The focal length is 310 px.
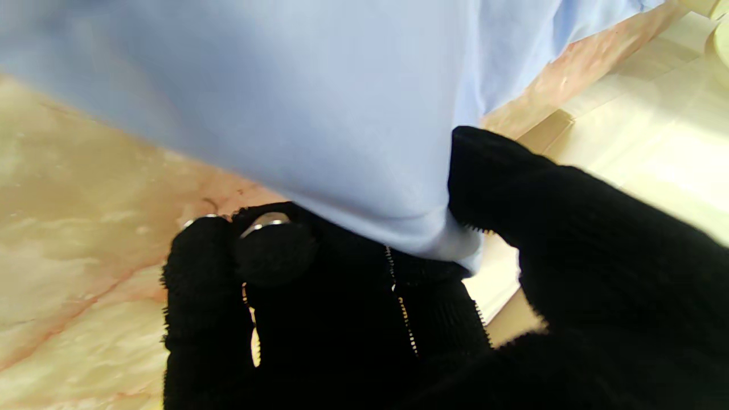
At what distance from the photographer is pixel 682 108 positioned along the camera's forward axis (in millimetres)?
426

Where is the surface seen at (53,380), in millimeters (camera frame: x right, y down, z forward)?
(-229, 128, 221)

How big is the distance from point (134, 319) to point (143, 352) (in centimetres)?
5.3

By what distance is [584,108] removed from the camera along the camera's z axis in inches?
18.08

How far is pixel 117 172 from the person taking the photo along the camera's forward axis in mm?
150

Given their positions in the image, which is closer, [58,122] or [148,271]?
[58,122]

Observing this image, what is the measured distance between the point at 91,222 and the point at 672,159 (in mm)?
574

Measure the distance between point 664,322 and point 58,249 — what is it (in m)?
0.234

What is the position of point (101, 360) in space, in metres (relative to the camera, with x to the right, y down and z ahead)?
(-0.204, 0.120, 0.235)

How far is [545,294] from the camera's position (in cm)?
6.3

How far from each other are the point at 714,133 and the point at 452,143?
52.8 centimetres

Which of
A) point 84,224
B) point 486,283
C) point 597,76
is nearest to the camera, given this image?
point 84,224

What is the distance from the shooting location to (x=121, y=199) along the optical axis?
0.160m

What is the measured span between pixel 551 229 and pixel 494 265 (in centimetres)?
30.6

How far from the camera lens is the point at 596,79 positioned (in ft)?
1.490

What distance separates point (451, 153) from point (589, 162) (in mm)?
415

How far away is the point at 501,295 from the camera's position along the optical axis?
328 mm

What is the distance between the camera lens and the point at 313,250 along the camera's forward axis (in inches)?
3.64

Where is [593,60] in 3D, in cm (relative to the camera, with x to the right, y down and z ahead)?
(29.6, -18.9, 40.4)

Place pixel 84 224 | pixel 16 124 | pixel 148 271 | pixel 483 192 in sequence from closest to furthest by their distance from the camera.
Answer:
pixel 483 192 → pixel 16 124 → pixel 84 224 → pixel 148 271

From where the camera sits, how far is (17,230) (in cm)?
14.1

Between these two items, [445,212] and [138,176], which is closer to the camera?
[445,212]

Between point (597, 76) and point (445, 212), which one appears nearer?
point (445, 212)
